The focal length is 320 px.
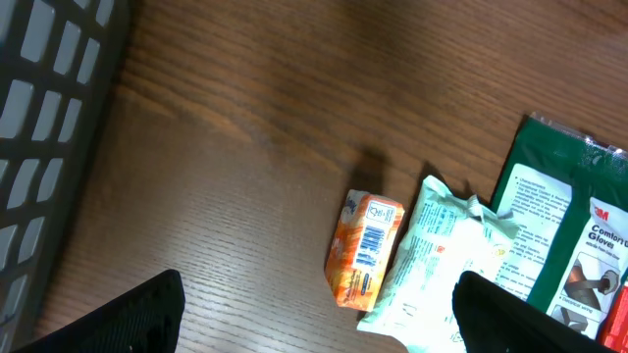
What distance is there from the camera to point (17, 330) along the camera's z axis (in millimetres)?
200

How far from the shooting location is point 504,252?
236 millimetres

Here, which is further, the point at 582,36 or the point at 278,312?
the point at 582,36

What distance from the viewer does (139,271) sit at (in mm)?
240

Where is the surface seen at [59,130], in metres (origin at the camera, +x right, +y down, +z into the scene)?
(-0.143, -0.025, 0.175)

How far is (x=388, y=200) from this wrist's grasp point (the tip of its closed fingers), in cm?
12.1

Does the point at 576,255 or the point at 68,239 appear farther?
the point at 576,255

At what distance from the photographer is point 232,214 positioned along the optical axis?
0.808ft

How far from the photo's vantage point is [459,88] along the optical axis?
0.863ft

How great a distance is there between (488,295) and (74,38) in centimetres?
21.5

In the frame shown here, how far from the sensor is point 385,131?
257 mm

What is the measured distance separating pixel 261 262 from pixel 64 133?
153 millimetres

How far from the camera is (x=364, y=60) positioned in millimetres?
254

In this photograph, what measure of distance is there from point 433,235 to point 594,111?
19.1 centimetres

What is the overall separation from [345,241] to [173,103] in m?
0.164

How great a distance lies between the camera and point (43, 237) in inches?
7.68

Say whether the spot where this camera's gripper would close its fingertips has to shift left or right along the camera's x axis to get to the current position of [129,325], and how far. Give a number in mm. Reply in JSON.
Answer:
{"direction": "left", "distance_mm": 41}

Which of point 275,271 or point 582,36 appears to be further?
point 582,36

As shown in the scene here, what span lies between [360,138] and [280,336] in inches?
6.72

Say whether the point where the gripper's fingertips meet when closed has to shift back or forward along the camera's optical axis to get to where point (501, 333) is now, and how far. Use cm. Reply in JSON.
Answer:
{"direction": "back", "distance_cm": 2.3}

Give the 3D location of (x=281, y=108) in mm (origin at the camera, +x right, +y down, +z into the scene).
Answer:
(-28, -53, 248)

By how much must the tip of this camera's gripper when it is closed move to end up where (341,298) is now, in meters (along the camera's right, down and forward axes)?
(0.017, 0.045, 0.110)

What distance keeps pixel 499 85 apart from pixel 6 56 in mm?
313

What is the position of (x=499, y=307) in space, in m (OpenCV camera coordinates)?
(0.042, 0.030, 0.072)

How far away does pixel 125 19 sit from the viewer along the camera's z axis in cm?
21.8
